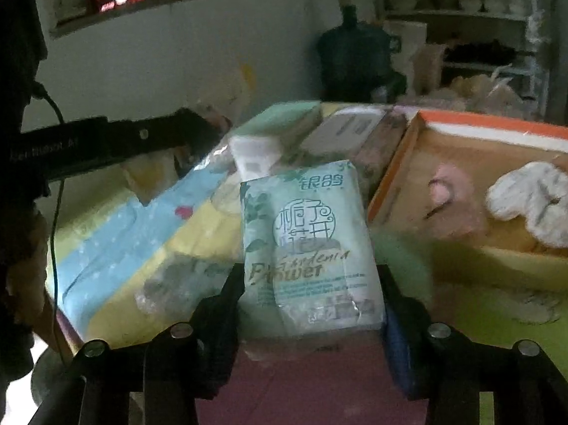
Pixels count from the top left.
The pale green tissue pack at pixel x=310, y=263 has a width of 4.5 centimetres.
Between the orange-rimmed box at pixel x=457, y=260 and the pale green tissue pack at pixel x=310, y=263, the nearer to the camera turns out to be the pale green tissue pack.
